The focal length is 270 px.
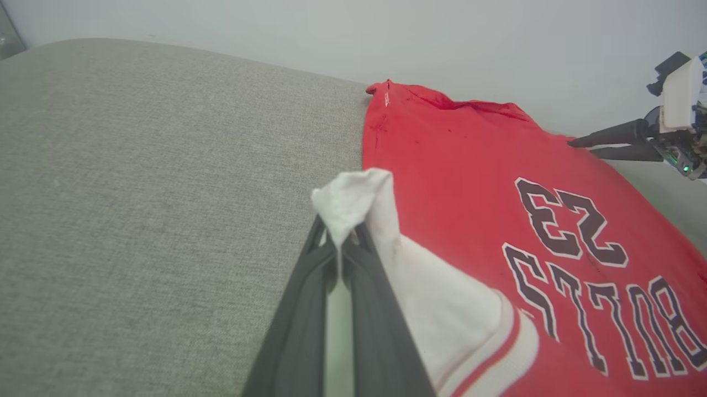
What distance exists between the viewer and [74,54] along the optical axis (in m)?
0.279

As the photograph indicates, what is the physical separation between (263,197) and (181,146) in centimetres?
8.0

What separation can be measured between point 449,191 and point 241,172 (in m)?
0.166

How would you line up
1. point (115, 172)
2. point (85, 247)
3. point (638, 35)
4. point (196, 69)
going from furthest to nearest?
point (638, 35), point (196, 69), point (115, 172), point (85, 247)

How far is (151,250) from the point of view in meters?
0.145

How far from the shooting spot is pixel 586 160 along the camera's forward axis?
34.2 centimetres

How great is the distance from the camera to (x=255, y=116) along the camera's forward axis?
0.250 m

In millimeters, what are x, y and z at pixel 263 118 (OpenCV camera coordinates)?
(-82, -63, 250)

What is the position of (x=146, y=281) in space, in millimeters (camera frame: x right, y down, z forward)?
(-104, 48, 134)

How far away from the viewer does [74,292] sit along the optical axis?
0.404ft

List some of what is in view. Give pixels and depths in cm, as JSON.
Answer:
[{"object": "pale wall", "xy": [387, 33], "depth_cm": 48.9}]

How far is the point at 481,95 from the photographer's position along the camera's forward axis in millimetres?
565

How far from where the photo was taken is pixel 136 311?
12.4cm

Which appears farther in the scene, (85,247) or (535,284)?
(535,284)

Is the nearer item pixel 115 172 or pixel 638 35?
pixel 115 172

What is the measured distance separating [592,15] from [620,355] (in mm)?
569

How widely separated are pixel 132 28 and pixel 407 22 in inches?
20.23

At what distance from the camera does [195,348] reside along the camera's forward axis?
0.394 feet
